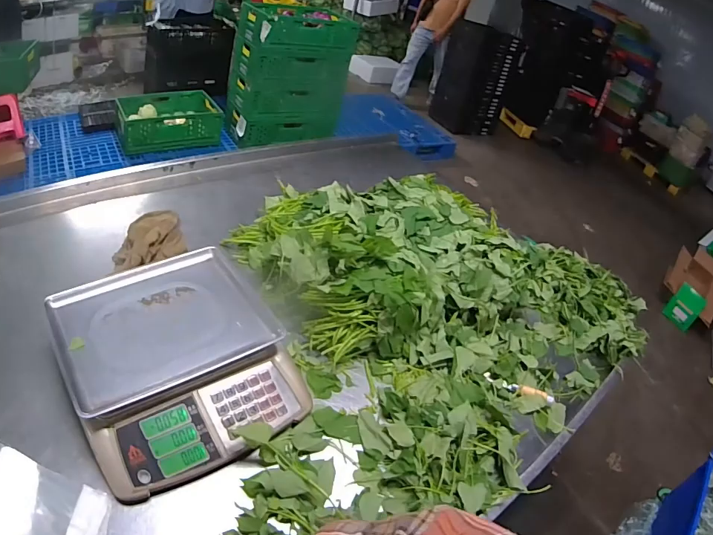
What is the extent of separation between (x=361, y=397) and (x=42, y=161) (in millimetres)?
2226

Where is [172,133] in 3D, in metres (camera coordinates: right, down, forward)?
(-0.982, -0.714, 2.234)

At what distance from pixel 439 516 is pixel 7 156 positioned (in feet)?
8.305

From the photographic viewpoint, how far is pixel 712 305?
2.335 metres

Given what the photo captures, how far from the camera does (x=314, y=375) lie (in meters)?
0.768

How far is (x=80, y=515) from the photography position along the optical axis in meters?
0.465

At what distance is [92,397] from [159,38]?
9.658 feet

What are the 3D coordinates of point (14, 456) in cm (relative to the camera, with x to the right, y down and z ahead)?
(-47.5, 27.2, 47.0)

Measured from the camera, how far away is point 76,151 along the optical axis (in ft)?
7.015

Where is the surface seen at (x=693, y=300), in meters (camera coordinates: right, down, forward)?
(2.157, 0.226, 2.338)

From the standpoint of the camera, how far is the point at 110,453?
0.511 metres

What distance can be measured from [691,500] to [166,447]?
1435 millimetres

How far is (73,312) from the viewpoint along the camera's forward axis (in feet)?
1.978

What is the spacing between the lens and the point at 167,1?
111.11 inches

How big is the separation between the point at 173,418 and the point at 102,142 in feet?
7.464

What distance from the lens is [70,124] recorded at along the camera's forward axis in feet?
7.659

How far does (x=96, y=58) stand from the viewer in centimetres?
333.4

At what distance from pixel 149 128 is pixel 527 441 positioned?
224.0cm
